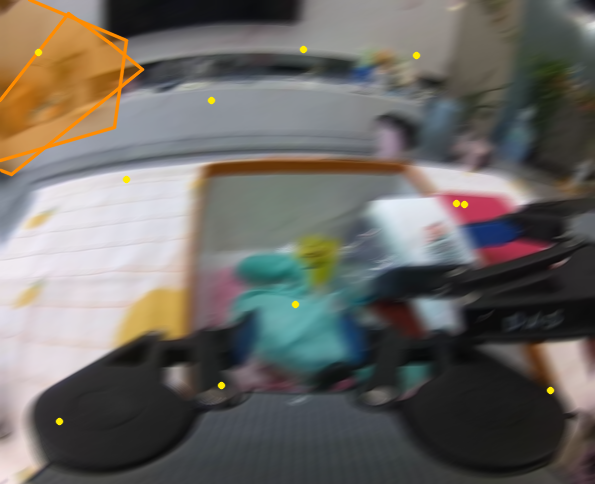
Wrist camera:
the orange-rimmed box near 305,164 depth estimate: 0.261 m.
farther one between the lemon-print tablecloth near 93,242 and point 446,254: The lemon-print tablecloth near 93,242.
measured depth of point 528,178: 1.728 m.
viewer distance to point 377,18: 1.266 m.
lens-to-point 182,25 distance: 1.076 m.
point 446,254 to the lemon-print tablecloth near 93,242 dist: 0.402 m.
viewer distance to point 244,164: 0.249 m.
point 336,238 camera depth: 0.336 m.
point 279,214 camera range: 0.297 m.
